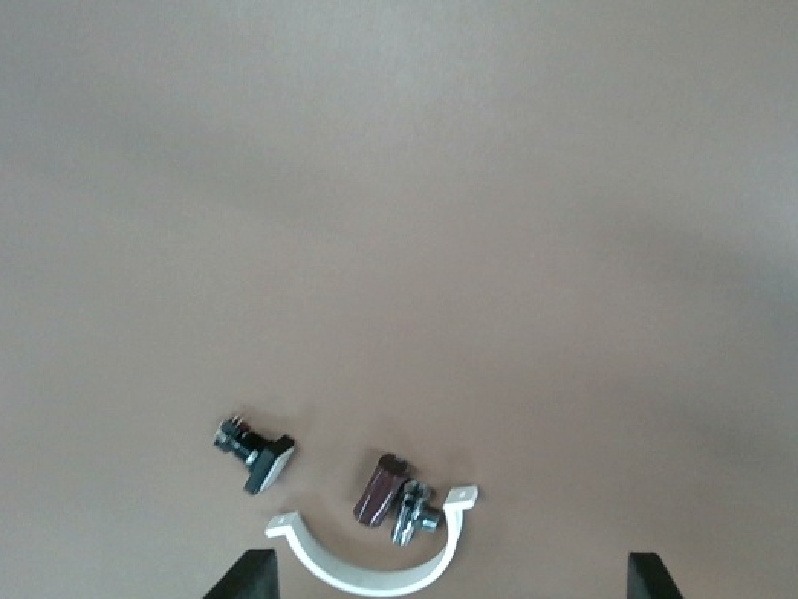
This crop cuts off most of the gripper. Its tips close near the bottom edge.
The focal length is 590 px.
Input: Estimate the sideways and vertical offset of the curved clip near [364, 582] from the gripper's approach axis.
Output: Left by 10.8 centimetres and down by 18.2 centimetres.
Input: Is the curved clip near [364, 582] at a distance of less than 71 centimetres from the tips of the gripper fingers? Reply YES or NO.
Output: YES.
